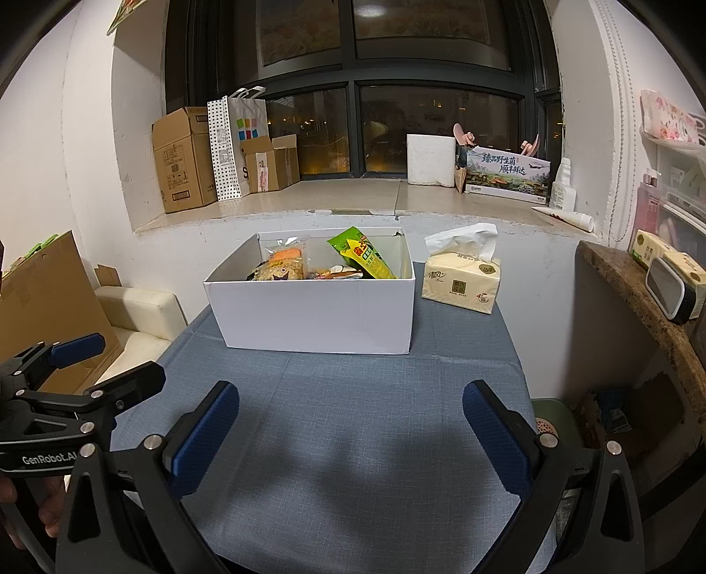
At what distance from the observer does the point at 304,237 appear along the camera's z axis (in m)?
0.51

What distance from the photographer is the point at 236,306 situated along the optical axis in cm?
35.7

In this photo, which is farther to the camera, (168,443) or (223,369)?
(223,369)

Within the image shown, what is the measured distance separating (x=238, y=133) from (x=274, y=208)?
0.46 m

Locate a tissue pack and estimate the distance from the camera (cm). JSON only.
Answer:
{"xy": [461, 283], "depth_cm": 43.4}

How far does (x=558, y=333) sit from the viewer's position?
0.61 meters

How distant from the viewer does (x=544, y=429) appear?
0.74 meters

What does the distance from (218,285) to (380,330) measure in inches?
8.98

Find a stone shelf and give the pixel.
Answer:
(653, 304)

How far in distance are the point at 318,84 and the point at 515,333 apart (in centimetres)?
113.7

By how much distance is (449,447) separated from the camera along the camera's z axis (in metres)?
0.25

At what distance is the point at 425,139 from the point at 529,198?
1.310 feet

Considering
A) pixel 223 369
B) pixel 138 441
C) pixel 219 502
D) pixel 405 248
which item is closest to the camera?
pixel 219 502

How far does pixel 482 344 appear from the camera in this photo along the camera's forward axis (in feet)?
1.25

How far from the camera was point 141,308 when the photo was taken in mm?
802

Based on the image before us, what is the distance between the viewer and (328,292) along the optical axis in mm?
328

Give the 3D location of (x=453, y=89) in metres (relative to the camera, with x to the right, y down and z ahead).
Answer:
(0.413, -0.842, 0.749)

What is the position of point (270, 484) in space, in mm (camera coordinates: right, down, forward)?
(-79, 183, 227)

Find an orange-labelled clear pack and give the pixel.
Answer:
[282,262]
